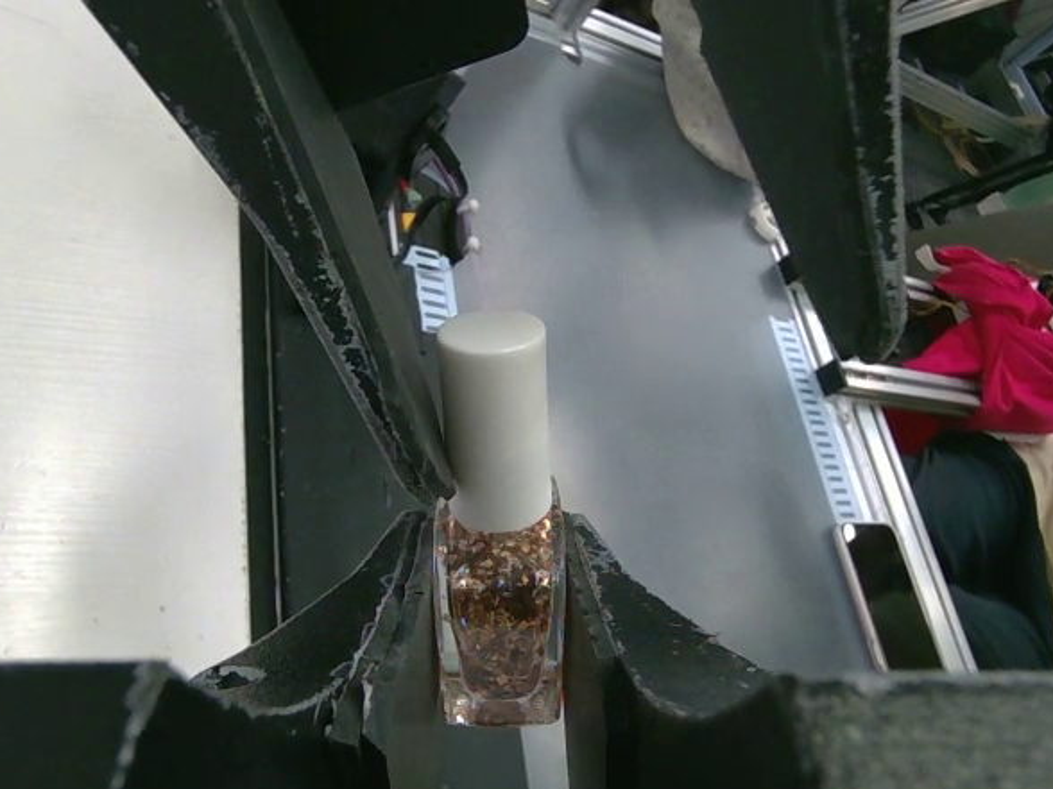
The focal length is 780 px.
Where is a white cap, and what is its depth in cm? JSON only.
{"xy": [493, 365], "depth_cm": 11.0}
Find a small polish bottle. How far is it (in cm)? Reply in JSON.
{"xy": [498, 526], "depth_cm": 12.2}
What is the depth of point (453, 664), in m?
0.128
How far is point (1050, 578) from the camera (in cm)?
83.1
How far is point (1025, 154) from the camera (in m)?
3.237
